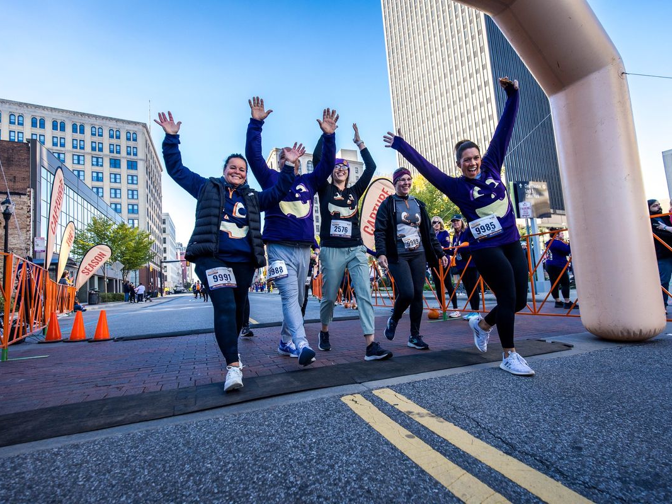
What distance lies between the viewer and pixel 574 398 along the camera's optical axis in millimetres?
2293

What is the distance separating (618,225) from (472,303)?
13.4 ft

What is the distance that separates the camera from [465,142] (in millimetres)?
3591

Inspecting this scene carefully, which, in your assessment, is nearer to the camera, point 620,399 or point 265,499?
point 265,499

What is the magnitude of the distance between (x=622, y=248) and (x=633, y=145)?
1.12 m

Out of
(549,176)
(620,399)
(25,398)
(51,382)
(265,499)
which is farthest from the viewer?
(549,176)

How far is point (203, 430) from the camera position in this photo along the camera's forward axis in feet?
6.65

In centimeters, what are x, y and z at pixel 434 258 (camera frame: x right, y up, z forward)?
(120, -8, 465)

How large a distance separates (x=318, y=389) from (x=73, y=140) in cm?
8764

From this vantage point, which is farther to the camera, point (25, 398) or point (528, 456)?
point (25, 398)

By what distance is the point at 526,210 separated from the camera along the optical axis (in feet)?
51.1

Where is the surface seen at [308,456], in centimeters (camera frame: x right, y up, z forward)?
(-11, -88, 167)

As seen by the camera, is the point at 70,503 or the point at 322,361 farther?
the point at 322,361

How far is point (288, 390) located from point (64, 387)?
6.36 ft

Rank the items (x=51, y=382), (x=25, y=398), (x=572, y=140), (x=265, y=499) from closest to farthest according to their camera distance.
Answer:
(x=265, y=499)
(x=25, y=398)
(x=51, y=382)
(x=572, y=140)

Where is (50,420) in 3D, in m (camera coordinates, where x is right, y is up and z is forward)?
(-1.64, -0.97, 2.28)

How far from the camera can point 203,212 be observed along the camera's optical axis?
306 cm

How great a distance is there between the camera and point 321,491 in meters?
1.40

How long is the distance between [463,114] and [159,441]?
86.0m

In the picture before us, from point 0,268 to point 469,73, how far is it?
79005 millimetres

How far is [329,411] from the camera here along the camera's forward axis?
7.23 ft

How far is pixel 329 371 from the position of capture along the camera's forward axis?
313 cm

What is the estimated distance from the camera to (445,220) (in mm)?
37313
